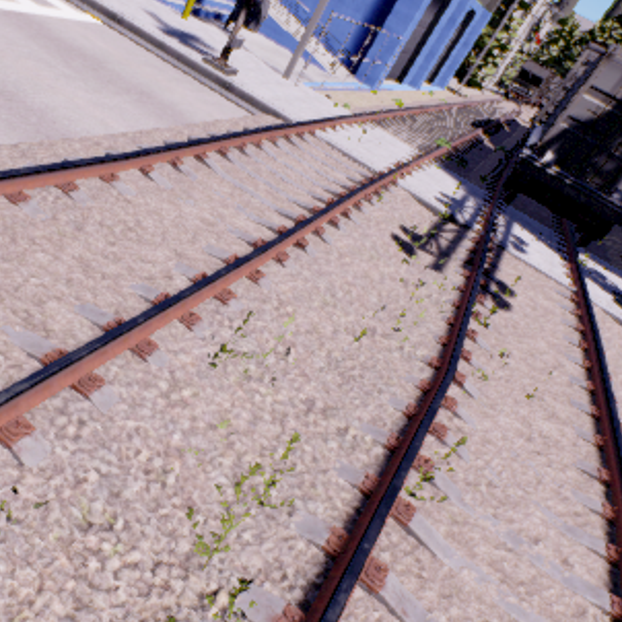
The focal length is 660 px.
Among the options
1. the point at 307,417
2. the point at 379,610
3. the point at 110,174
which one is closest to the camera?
the point at 379,610

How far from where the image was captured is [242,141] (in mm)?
11402

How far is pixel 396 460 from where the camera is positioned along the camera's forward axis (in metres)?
5.73

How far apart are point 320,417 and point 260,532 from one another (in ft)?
5.80

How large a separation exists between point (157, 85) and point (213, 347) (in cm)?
893

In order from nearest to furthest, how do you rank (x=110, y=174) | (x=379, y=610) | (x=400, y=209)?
(x=379, y=610)
(x=110, y=174)
(x=400, y=209)

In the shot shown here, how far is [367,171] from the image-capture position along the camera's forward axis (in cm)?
1464

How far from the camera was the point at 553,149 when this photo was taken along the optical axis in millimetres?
17149

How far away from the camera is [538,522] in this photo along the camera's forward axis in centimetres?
638

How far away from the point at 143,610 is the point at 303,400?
2985 millimetres

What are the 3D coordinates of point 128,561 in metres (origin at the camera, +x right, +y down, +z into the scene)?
(-1.04, 1.42, 3.56)

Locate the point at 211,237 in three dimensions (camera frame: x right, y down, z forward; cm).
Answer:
(-121, -86, 772)

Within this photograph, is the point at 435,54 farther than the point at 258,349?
Yes

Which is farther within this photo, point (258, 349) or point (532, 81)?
point (532, 81)

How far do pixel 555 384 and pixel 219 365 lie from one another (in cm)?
570

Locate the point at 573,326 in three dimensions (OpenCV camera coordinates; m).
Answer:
(4.26, 0.29, 12.26)

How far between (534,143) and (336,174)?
707cm

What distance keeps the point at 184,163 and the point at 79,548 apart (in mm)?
6682

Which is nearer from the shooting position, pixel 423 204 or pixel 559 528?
pixel 559 528

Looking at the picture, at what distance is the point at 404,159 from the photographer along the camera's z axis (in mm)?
17573

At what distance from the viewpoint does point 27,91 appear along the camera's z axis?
357 inches

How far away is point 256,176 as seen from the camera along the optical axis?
1054cm

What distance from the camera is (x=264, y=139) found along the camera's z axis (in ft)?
40.6
